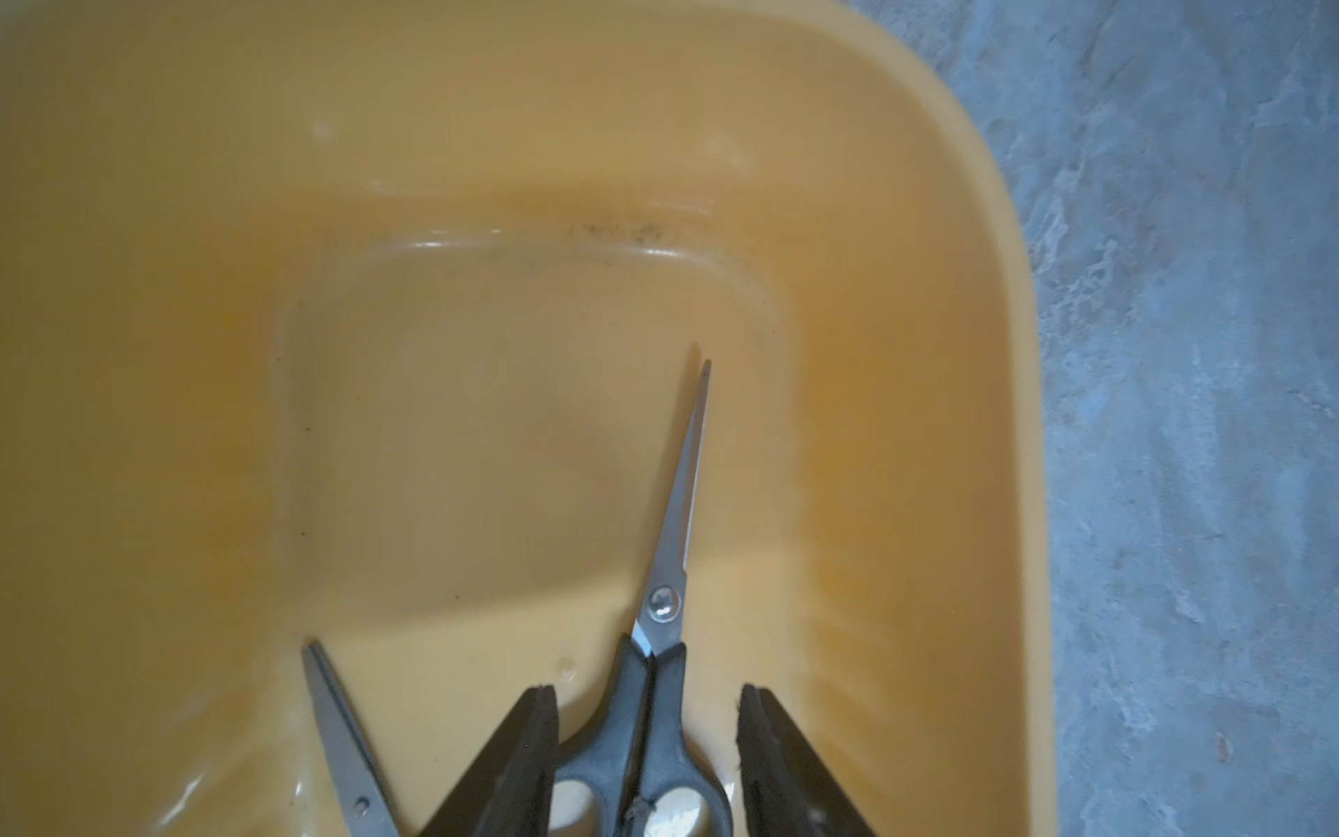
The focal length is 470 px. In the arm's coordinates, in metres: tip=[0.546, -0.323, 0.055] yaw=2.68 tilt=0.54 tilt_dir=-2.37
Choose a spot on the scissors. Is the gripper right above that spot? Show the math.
Scissors: pixel (625, 754)
Where the gripper would land: (638, 641)
Error right in the picture ≈ -0.003 m
Error up in the picture ≈ -0.025 m
Picture right, in the arm's axes = (cos(yaw), sin(yaw)) = (cos(2.68), sin(2.68)) = (-0.895, 0.445)
Picture up, in the arm's axes = (-sin(yaw), cos(yaw)) = (-0.445, -0.895)
Move = error right × picture right + error up × picture up = -0.003 × (-0.895, 0.445) + (-0.025) × (-0.445, -0.895) = (0.014, 0.021) m
New position = tip + move = (0.546, -0.323) + (0.014, 0.021) = (0.560, -0.302) m
Length of the move = √(0.014² + 0.021²) = 0.025 m
Lined up (within 0.02 m)? 0.025 ≥ 0.02, so no
